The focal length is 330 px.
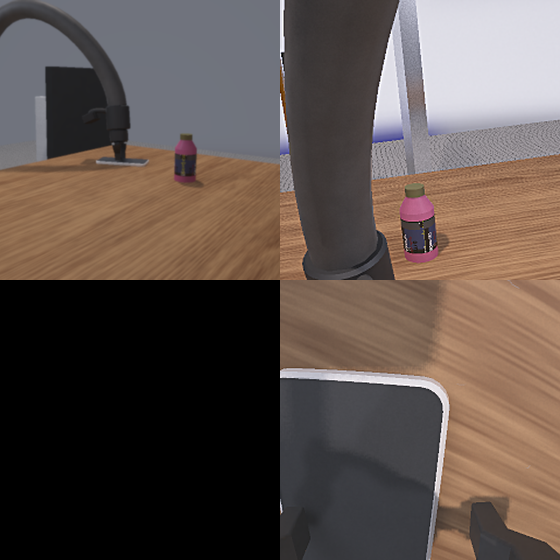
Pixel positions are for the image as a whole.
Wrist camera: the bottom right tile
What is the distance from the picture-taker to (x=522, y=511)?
0.133 meters

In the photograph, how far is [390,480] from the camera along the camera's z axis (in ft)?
0.402

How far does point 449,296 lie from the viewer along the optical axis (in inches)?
4.10

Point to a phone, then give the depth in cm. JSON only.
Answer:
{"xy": [359, 462], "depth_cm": 12.1}

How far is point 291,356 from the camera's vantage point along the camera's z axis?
11.6cm
